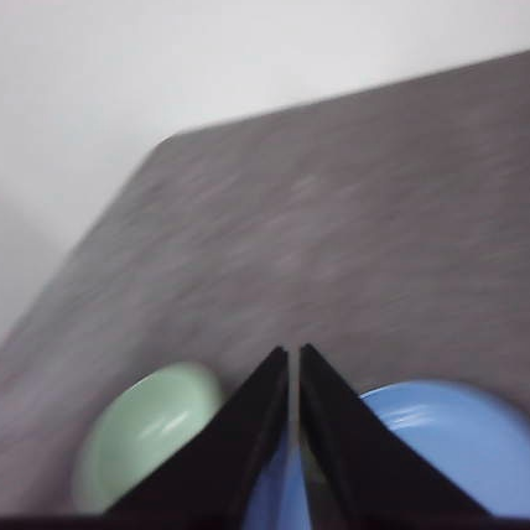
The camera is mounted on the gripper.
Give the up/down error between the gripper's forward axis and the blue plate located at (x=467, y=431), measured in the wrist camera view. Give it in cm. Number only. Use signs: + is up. -20.3
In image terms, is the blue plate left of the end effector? No
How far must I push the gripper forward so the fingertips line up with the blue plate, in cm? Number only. 21.3
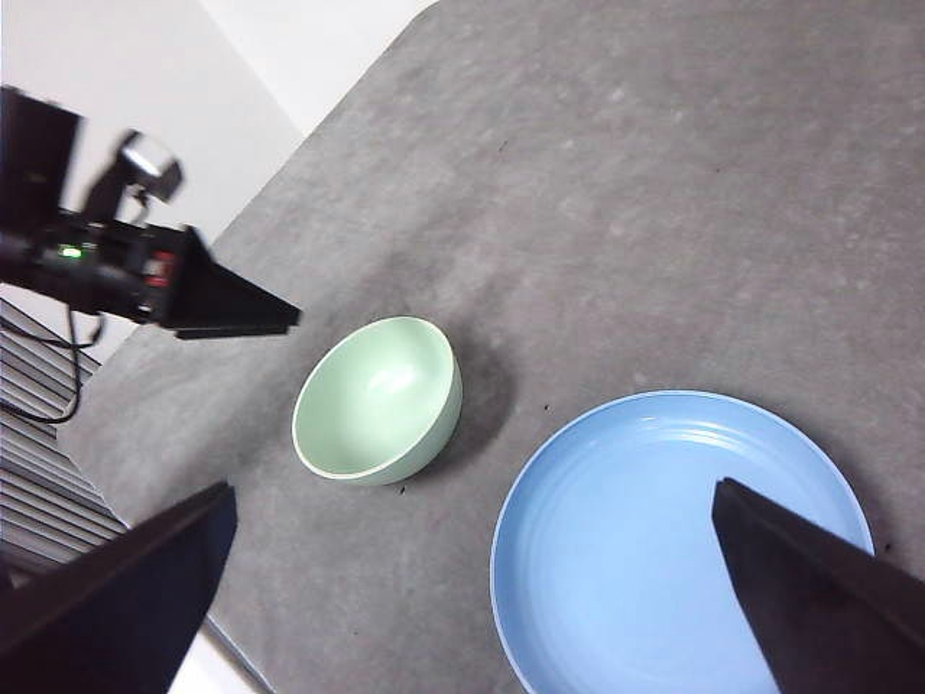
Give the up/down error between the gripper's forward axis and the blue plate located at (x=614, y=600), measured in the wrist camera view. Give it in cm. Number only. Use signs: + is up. -19.4
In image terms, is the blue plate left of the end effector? No
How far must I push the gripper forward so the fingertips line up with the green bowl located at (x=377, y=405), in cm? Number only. 37.5
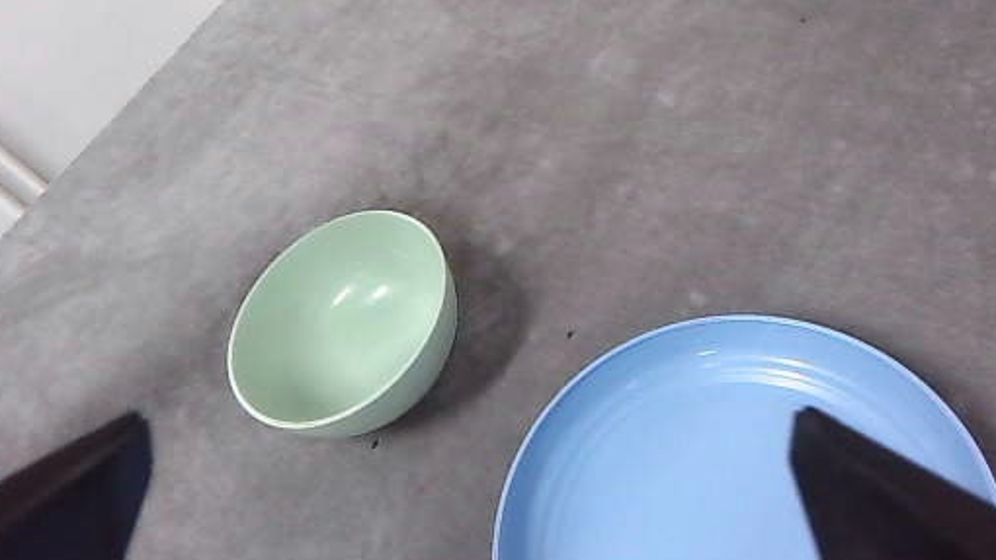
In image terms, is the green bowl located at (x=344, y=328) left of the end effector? Yes
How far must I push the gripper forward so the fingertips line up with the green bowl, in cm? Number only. 37.4
